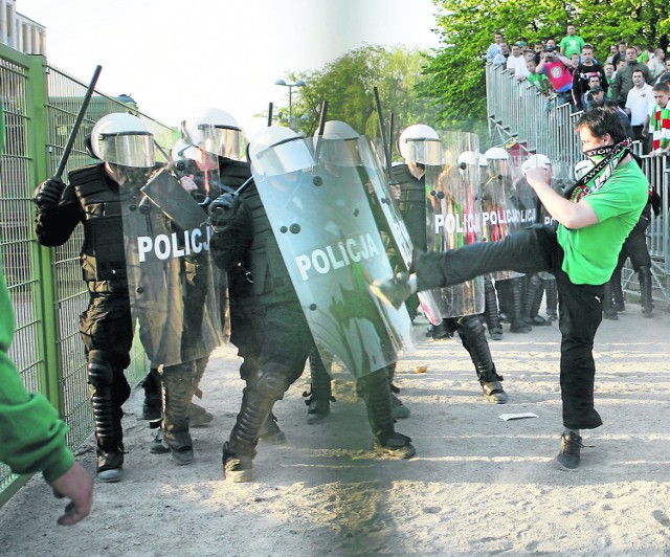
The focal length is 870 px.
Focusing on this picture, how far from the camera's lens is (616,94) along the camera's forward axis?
12844 millimetres

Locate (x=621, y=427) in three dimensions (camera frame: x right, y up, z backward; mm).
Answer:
(1615, -841, -4930)

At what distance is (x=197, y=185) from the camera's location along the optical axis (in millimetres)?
4445

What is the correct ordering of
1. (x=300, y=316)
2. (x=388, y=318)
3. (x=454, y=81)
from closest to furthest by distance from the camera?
1. (x=388, y=318)
2. (x=300, y=316)
3. (x=454, y=81)

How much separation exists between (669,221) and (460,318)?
16.9 feet

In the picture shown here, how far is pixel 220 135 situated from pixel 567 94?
10.8 meters

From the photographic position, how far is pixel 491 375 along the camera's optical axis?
5.74 meters

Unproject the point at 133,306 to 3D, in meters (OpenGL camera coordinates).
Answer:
(-0.94, -0.13, -4.09)

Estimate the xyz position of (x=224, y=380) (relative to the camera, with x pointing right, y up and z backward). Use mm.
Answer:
(-834, -771, -6602)

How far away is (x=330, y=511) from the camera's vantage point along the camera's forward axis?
3.67 ft

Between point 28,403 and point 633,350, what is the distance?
269 inches

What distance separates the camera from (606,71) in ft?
46.2

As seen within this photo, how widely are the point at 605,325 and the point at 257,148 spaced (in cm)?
616

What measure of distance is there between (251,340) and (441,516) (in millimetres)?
1622

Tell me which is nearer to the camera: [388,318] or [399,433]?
[388,318]

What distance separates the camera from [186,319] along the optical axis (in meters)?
4.25

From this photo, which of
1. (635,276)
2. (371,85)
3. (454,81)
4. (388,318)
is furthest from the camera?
(454,81)

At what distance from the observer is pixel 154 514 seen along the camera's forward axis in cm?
365

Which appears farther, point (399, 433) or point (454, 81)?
point (454, 81)

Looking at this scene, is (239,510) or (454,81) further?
(454,81)

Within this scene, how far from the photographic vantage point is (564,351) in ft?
13.6

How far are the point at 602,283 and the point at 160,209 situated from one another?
6.83 feet

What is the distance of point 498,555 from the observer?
10.2 ft
